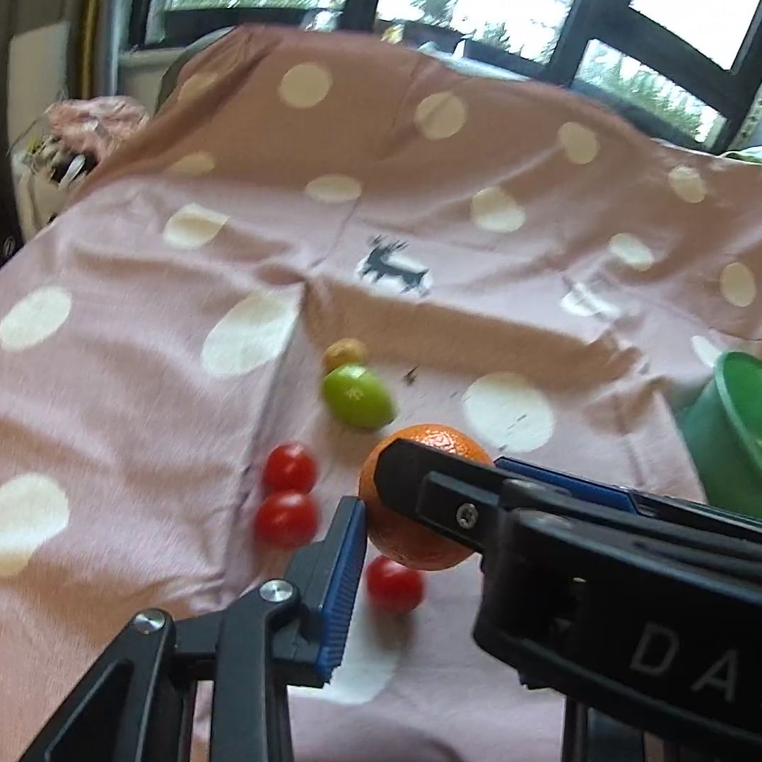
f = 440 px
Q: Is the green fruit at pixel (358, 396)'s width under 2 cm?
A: No
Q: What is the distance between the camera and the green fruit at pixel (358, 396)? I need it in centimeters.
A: 24.2 cm
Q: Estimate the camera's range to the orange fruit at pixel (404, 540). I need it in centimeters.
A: 11.7 cm
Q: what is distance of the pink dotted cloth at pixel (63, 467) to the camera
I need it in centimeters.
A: 17.4 cm
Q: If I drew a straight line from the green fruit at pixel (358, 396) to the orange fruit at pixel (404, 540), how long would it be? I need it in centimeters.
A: 13.6 cm
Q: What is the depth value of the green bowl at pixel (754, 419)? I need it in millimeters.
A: 327 mm
